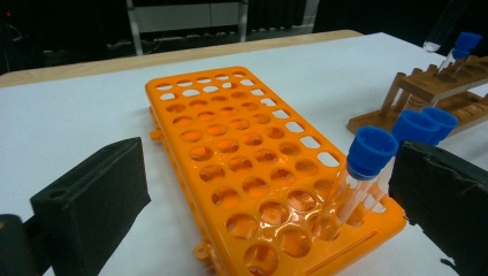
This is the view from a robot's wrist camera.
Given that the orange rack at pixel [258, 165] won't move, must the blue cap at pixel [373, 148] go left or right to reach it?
left
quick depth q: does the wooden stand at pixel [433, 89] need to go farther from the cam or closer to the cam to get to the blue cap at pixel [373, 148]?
closer
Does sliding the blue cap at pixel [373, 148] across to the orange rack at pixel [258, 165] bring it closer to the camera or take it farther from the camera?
farther
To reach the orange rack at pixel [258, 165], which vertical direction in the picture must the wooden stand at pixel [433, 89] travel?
down
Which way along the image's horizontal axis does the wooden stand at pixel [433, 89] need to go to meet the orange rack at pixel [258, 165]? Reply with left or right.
left
